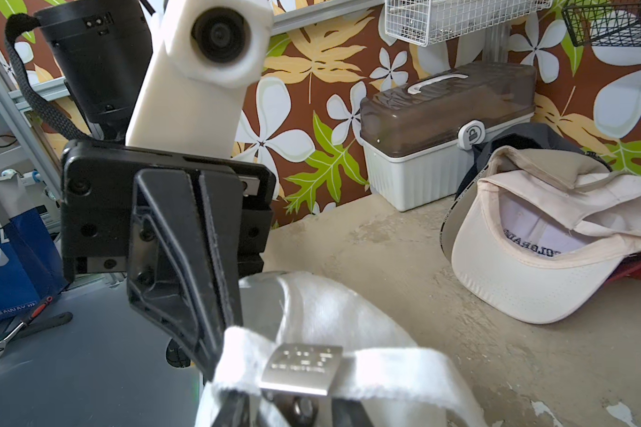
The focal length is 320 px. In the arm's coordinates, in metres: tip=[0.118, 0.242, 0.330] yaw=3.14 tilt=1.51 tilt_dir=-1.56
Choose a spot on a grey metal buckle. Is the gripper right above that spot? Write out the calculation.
Grey metal buckle: pixel (303, 366)
Spot straight below the gripper: (289, 400)
Gap right in the picture ≈ 0.008 m
Gap up in the picture ≈ -0.001 m
Picture right, in the arm's axes = (cos(yaw), sin(yaw)) = (cos(3.14), sin(3.14)) = (-1.000, 0.002)
Picture up, in the arm's axes = (-sin(yaw), cos(yaw)) = (-0.002, -1.000)
Move = gap right × picture right + gap up × picture up = 0.008 × (-1.000, 0.002) + (-0.001) × (-0.002, -1.000) = (-0.008, 0.001) m
Target = tip + move = (0.118, 0.242) + (-0.008, 0.001) = (0.110, 0.243) m
Length of the move = √((-0.008)² + 0.001²) = 0.008 m
Lined up (within 0.02 m)? 0.008 < 0.02, so yes
